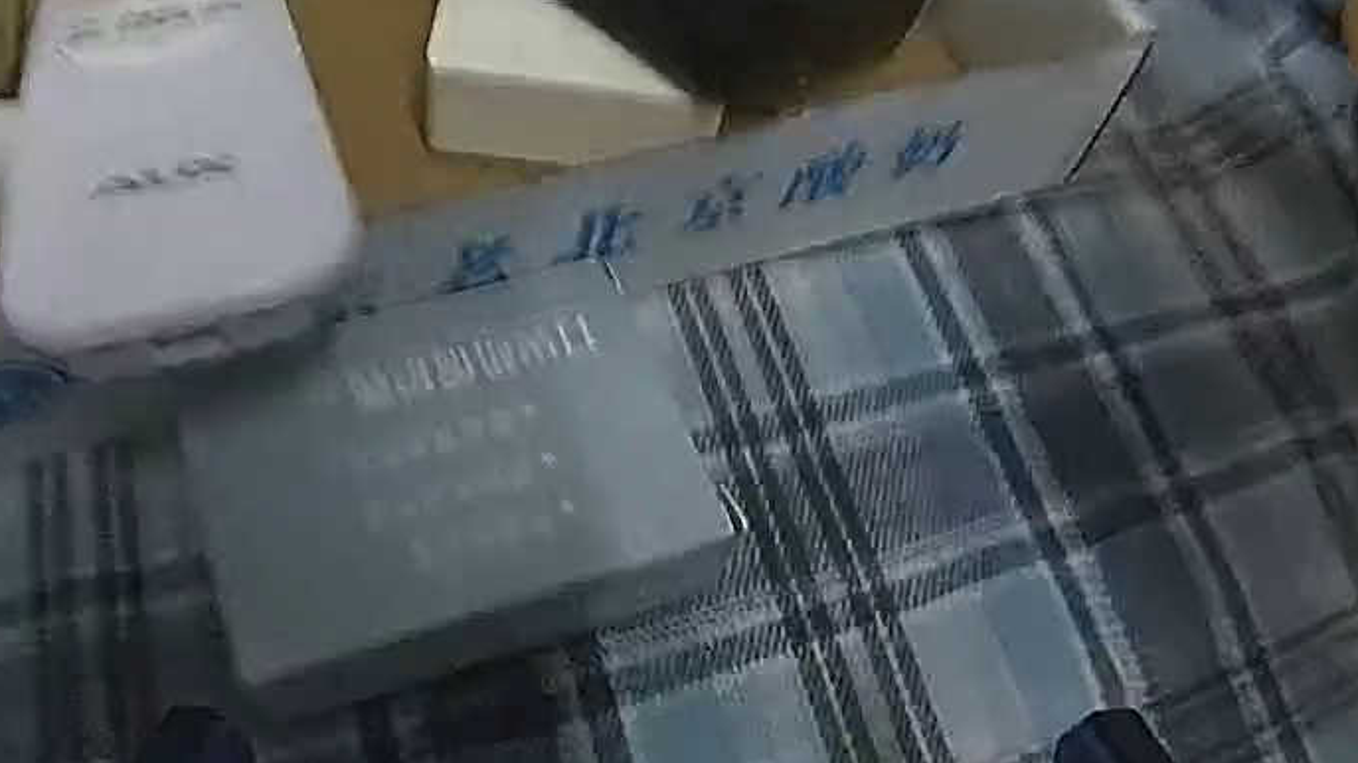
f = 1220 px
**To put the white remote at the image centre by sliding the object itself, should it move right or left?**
right

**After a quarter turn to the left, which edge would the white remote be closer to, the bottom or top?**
bottom

